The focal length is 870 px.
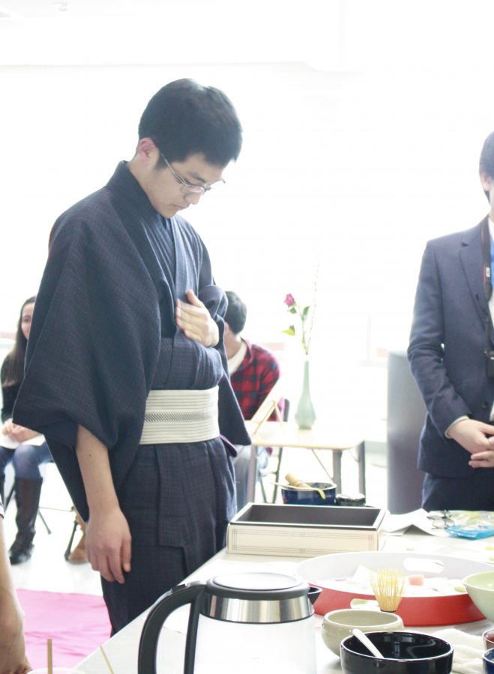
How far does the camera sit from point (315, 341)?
21.0 ft

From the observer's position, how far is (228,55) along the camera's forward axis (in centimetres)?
622

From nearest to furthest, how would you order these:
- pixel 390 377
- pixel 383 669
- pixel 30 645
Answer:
1. pixel 383 669
2. pixel 30 645
3. pixel 390 377

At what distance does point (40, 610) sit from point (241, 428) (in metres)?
1.88

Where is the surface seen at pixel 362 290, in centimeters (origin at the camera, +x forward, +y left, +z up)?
(625, -83, 33)

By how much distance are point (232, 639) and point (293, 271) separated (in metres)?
5.62

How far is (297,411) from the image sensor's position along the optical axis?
4289 mm

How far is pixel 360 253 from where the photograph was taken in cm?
626

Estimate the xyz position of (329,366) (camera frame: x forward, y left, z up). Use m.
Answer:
(6.39, -0.60, -0.22)

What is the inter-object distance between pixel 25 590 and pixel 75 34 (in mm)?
3872

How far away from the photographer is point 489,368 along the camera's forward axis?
205 cm

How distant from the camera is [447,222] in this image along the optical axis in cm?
612

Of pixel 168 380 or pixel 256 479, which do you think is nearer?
pixel 168 380

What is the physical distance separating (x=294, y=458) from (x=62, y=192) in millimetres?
2651

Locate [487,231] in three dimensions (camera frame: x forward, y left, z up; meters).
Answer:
(2.19, -0.60, 0.27)

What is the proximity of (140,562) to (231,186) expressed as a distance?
5106mm

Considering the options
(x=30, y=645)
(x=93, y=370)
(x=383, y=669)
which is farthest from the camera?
(x=30, y=645)

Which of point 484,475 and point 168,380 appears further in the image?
point 484,475

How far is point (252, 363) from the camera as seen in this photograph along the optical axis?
4289 mm

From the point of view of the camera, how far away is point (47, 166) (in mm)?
6586

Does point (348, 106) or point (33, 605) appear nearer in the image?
point (33, 605)

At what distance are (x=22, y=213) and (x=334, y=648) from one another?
604 centimetres

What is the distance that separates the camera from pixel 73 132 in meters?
6.54
